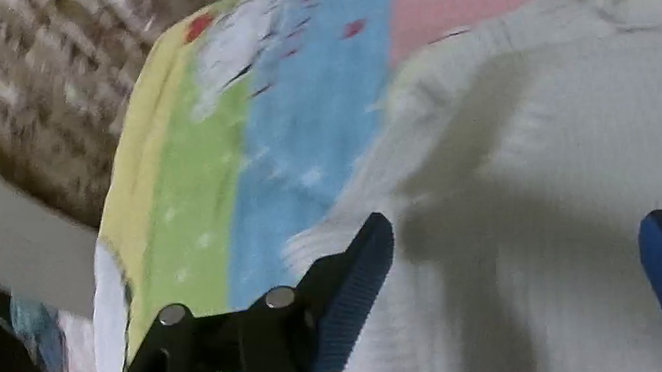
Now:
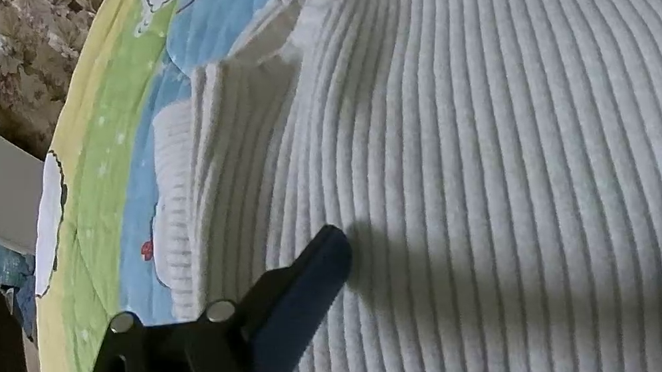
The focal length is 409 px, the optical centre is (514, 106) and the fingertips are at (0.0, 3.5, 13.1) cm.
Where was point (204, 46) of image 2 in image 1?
[304, 143]
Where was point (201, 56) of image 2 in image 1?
[304, 154]
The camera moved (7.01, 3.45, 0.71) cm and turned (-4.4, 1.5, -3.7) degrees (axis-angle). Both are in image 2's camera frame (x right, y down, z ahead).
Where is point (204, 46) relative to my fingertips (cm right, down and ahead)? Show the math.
In image 1: (304, 143)
Lens distortion: too large to triangulate
Depth by eye ≈ 20.3 cm
Right of the camera ≈ -19.6 cm
Down from the camera ≈ -3.8 cm
Offset = (right, down, depth) - fingertips = (-19.6, -3.8, 20.3) - (0.0, 3.5, 13.1) = (-19.6, -7.3, 7.2) cm
Would closing now pinch that exact spot? no
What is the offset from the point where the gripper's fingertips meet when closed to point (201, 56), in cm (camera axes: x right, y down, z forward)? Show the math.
In image 1: (304, 154)
Lens distortion: too large to triangulate
Depth by eye ≈ 20.0 cm
Right of the camera ≈ -19.5 cm
Down from the camera ≈ -3.2 cm
Offset = (right, down, depth) - fingertips = (-19.5, -3.2, 20.0) - (0.0, 3.5, 13.1) = (-19.5, -6.7, 6.9) cm
Would closing now pinch that exact spot? no
